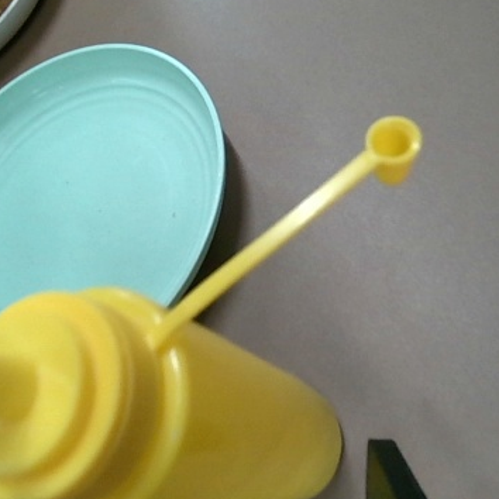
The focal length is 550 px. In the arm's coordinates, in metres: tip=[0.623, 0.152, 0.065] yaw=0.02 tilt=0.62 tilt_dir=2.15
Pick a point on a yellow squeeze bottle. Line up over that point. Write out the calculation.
Yellow squeeze bottle: at (145, 417)
Where the gripper would land: (211, 450)
Offset right in the image ≈ 0.021 m, ignoring height (the point only appears left of the landing spot because of the viewpoint)
Offset up in the image ≈ 0.002 m
Image right, in the arm's axes = (cos(yaw), sin(yaw)) = (cos(0.02), sin(0.02)) = (1.000, 0.020)
Image up, in the arm's axes = (-sin(yaw), cos(yaw)) = (-0.020, 1.000)
Move = offset right · image right + offset up · image up = 0.021 · (1.000, 0.020) + 0.002 · (-0.020, 1.000) = (0.021, 0.002) m
Target = tip + move = (0.623, 0.152) + (0.021, 0.002) = (0.644, 0.154) m
Distance to move = √(0.021² + 0.002²) = 0.021 m
Lined up before the move (within 0.02 m)? 0.021 ≥ 0.02, so no
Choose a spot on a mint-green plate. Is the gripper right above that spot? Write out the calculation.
Mint-green plate: at (61, 193)
Where the gripper would land: (211, 450)
Offset right in the image ≈ -0.123 m
Offset up in the image ≈ 0.144 m
Image right, in the arm's axes = (cos(yaw), sin(yaw)) = (cos(0.02), sin(0.02)) = (1.000, 0.020)
Image up, in the arm's axes = (-sin(yaw), cos(yaw)) = (-0.020, 1.000)
Move = offset right · image right + offset up · image up = -0.123 · (1.000, 0.020) + 0.144 · (-0.020, 1.000) = (-0.126, 0.142) m
Target = tip + move = (0.623, 0.152) + (-0.126, 0.142) = (0.497, 0.294) m
Distance to move = √((-0.126)² + 0.142²) = 0.190 m
Lined up (within 0.02 m)? 0.190 ≥ 0.02, so no
